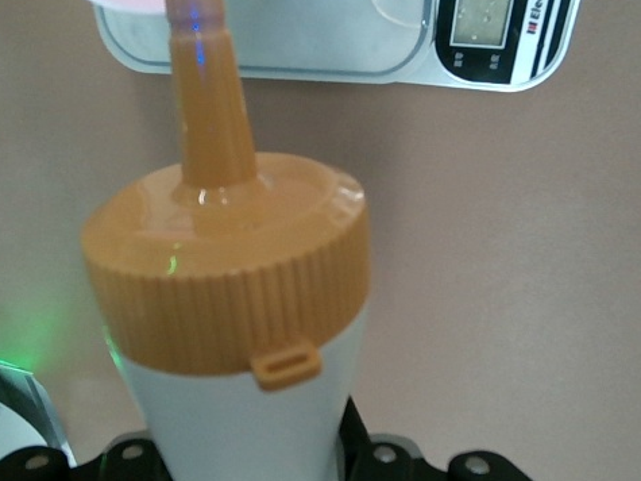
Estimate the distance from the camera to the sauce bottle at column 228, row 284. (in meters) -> roughly 0.088 meters
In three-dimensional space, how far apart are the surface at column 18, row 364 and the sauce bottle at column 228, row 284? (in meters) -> roughly 0.482 meters
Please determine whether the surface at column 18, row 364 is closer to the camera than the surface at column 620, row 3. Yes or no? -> no
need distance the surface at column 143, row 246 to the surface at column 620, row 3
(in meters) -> roughly 0.213 meters
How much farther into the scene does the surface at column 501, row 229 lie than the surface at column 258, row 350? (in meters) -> roughly 0.184 meters
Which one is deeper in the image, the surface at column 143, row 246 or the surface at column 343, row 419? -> the surface at column 343, row 419
